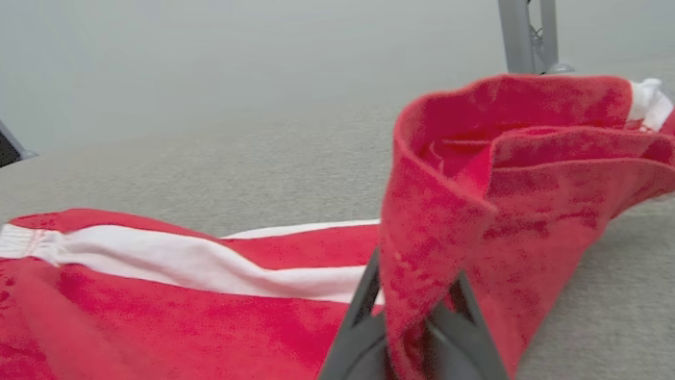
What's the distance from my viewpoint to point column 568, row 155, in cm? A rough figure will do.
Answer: It's about 13 cm away.
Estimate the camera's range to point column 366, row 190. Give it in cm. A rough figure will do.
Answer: Maybe 26 cm.
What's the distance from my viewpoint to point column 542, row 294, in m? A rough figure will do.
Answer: The camera is 0.15 m from point column 542, row 294.
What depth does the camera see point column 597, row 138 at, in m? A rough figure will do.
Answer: 0.12 m or so.
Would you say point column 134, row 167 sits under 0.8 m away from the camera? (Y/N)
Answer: Y
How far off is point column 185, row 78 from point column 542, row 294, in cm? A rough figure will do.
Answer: Around 75 cm.
